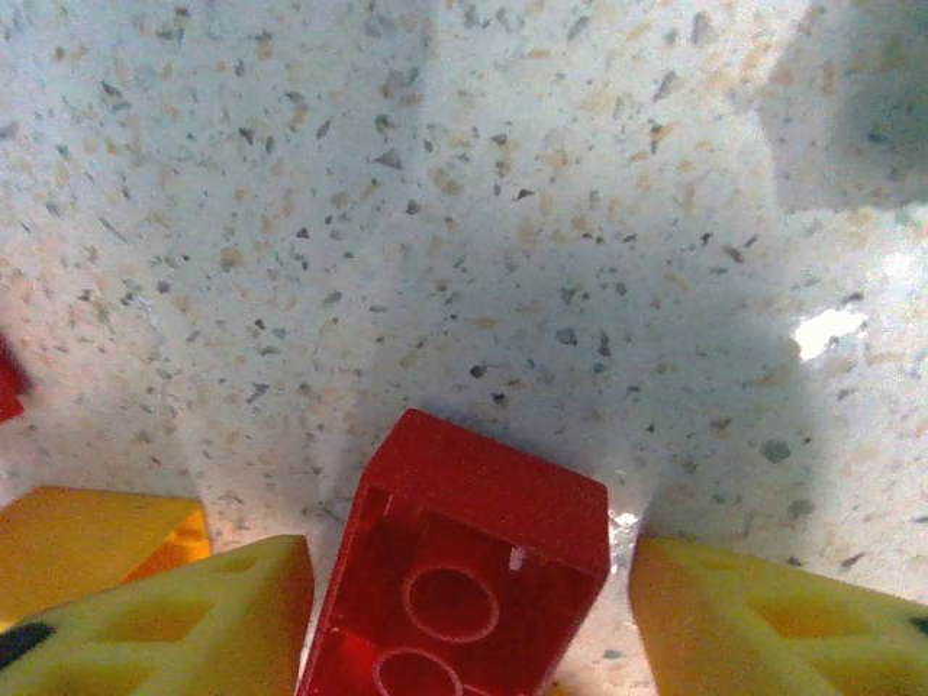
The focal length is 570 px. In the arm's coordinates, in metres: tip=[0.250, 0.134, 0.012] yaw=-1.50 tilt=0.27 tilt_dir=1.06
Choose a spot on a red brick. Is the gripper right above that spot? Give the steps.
Red brick: at (480, 506)
Spot straight below the gripper: (474, 564)
Error right in the picture ≈ 0.003 m
Error up in the picture ≈ 0.019 m
Picture right, in the arm's axes = (cos(yaw), sin(yaw)) = (cos(-1.50), sin(-1.50)) = (0.071, -0.997)
Picture up, in the arm's axes = (-sin(yaw), cos(yaw)) = (0.997, 0.071)
Move = error right × picture right + error up × picture up = 0.003 × (0.071, -0.997) + 0.019 × (0.997, 0.071) = (0.019, -0.002) m
Target = tip + move = (0.250, 0.134) + (0.019, -0.002) = (0.269, 0.132) m
Distance to move = √(0.019² + (-0.002)²) = 0.019 m
Lined up (within 0.02 m)? 0.019 < 0.02, so yes
